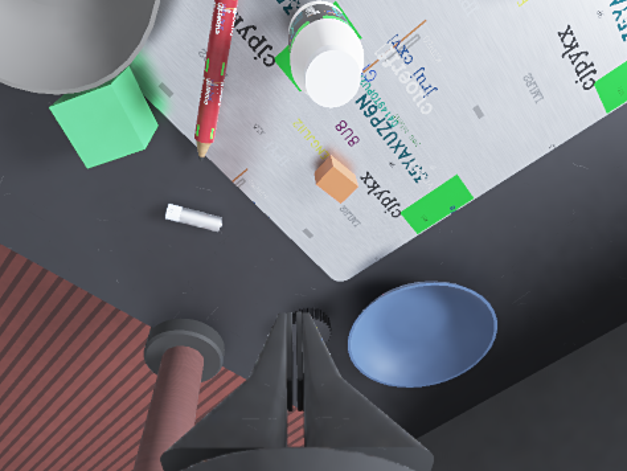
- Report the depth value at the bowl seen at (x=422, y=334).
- 538 mm
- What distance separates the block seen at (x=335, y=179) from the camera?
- 403 mm
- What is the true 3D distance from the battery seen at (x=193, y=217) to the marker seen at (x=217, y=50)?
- 147 mm
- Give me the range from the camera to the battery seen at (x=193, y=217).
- 426 mm
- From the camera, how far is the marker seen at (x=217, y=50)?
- 347 mm
